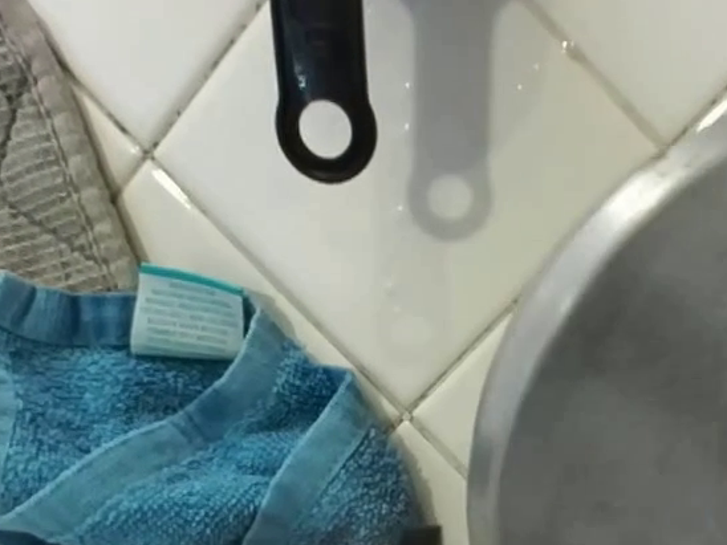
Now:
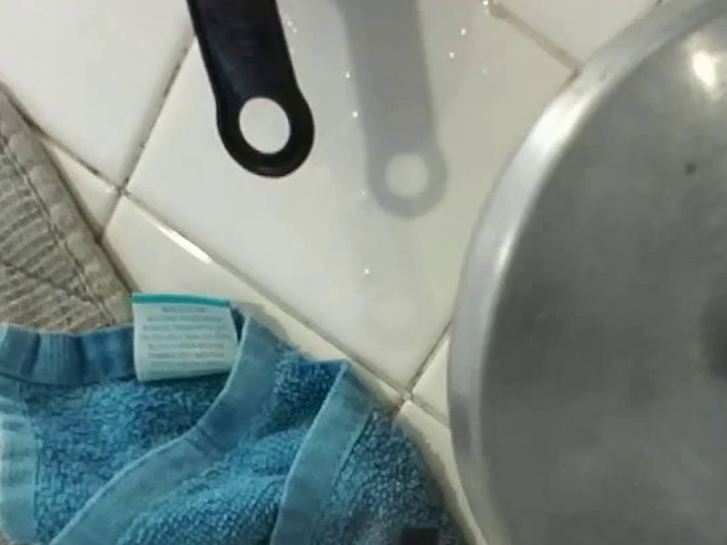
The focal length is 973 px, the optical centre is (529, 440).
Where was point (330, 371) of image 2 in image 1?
[333, 379]
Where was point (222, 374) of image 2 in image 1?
[220, 361]
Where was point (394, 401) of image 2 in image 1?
[392, 419]
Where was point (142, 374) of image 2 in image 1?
[136, 347]
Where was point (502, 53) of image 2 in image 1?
[570, 96]
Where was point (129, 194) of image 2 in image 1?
[155, 159]
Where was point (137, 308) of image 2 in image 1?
[143, 278]
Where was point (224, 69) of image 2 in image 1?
[294, 66]
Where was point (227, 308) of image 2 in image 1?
[238, 296]
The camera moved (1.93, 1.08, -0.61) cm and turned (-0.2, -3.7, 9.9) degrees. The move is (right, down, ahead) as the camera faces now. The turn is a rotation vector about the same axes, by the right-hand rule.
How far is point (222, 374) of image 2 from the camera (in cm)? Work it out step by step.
In image 1: (220, 361)
Lens distortion: small
Without the rotation = (220, 361) rotated by (0.2, 3.7, -9.9) degrees = (278, 407)
Parallax in x = 278 - 222 = 56 px
Pixels from centre = 278 - 529 = -251 px
Depth = (focal length · move right - pixels from centre · move ahead) / parallax = (973 · 1.93 - (-251) · (-0.61)) / 56 = (1877.89 - 153.11) / 56 = 1724.78 / 56 = 30.8 cm
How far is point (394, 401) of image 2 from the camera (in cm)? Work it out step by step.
In image 1: (392, 419)
Lens distortion: small
Without the rotation = (392, 419) rotated by (0.2, 3.7, -9.9) degrees = (453, 434)
Parallax in x = 453 - 394 = 59 px
Pixels from centre = 453 - 529 = -76 px
Depth = (focal length · move right - pixels from centre · move ahead) / parallax = (973 · 1.93 - (-76) · (-0.61)) / 59 = (1877.89 - 46.36) / 59 = 1831.53 / 59 = 31.0 cm
